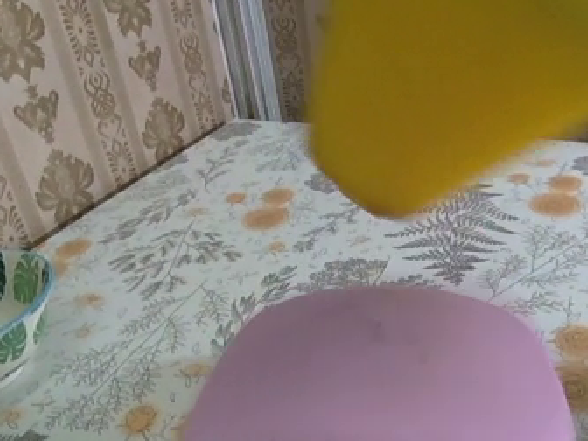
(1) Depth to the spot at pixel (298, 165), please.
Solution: Roughly 0.679 m from the viewpoint.
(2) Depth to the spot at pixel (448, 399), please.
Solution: Roughly 0.063 m from the viewpoint.
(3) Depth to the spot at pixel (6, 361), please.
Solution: Roughly 0.404 m from the viewpoint.
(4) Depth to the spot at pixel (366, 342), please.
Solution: Roughly 0.073 m from the viewpoint.
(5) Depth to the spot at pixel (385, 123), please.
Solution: Roughly 0.067 m from the viewpoint.
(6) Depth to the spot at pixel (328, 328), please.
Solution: Roughly 0.077 m from the viewpoint.
